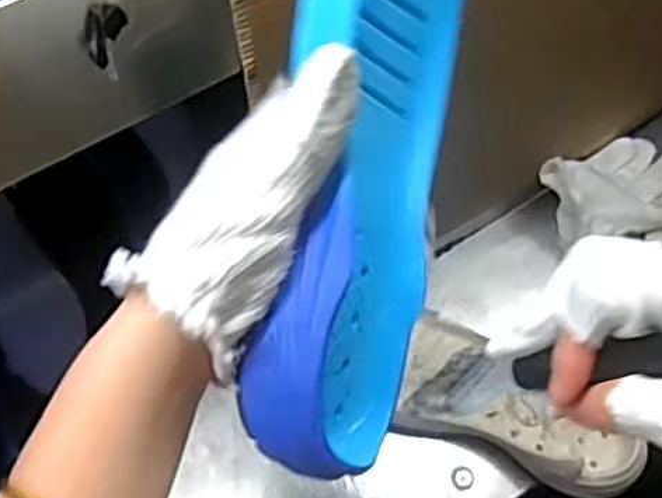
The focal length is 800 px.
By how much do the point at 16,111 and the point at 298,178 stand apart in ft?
1.68

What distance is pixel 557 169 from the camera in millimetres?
708

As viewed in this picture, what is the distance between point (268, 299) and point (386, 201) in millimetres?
79

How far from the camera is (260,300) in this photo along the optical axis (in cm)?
30.1

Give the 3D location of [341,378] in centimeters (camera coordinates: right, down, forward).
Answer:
(0.5, 5.6, 34.5)

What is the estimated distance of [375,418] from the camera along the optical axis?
0.35 metres

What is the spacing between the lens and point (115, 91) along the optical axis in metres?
0.76

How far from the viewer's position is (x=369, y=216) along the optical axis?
1.136ft

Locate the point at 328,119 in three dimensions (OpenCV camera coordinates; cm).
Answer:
(0.0, -4.5, 28.8)

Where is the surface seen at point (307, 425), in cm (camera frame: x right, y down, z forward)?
(-0.8, 6.7, 30.0)

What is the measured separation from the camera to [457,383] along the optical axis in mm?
348

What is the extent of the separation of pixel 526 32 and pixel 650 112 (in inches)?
6.55

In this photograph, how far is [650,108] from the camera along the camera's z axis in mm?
808

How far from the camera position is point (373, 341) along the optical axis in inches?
13.87

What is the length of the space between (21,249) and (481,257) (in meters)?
0.42

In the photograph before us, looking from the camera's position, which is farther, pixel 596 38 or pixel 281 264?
pixel 596 38

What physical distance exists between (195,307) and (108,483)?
72 mm

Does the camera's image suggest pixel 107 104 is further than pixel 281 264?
Yes

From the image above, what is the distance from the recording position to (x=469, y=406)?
336 mm

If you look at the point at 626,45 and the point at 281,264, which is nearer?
the point at 281,264

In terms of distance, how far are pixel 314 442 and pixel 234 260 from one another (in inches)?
3.01
